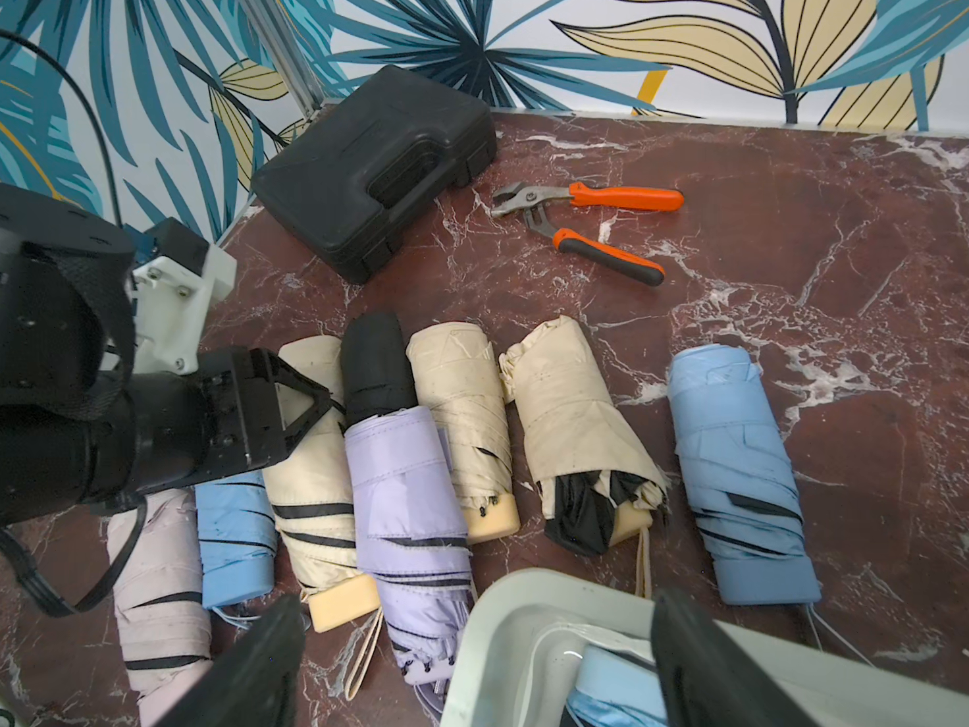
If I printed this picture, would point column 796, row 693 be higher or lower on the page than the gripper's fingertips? lower
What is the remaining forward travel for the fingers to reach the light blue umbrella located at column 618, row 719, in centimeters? ~7.0 cm
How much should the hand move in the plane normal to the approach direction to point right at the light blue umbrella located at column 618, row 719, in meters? 0.073 m right; 0.176 m down
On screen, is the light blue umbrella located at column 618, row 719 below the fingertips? yes
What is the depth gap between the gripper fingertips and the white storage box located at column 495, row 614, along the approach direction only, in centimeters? ~5.5 cm
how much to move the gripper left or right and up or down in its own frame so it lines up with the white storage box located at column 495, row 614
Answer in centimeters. 0.5 cm right; 7.7 cm down
